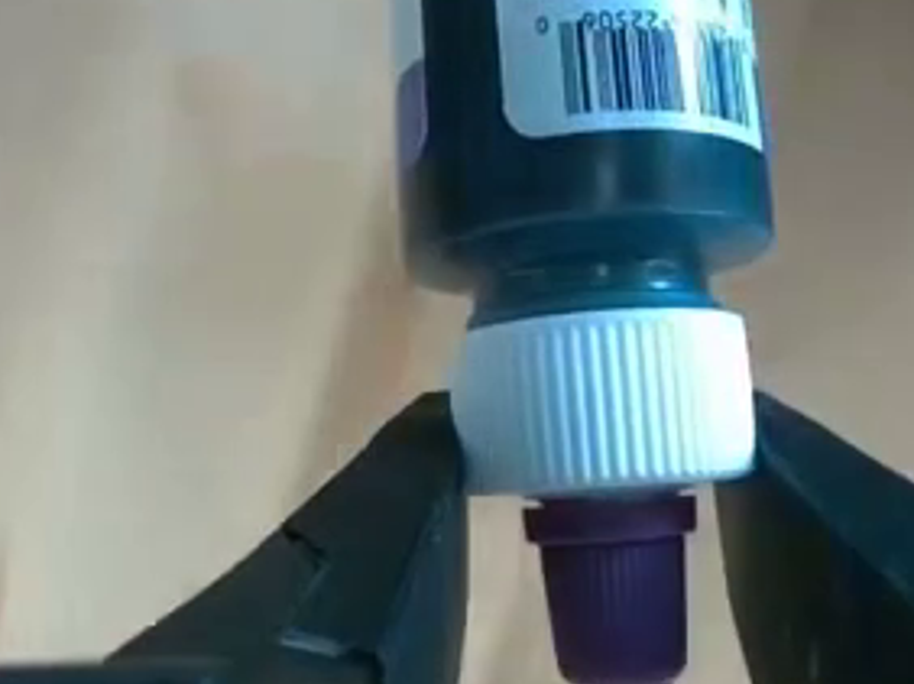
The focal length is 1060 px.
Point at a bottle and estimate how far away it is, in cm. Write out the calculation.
Position in the image: (578, 108)
Edge pixels: (405, 247), (768, 232)
Span in pixels = √((768 - 405)² + (247 - 232)²) = 363 px
True span ≈ 3.0 cm
Distance = focal length · true span / span in pixels = 1060 · 3.0 / 363 = 8.8 cm
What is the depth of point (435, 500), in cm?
8.0
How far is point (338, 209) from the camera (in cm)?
17.0
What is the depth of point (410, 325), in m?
0.174
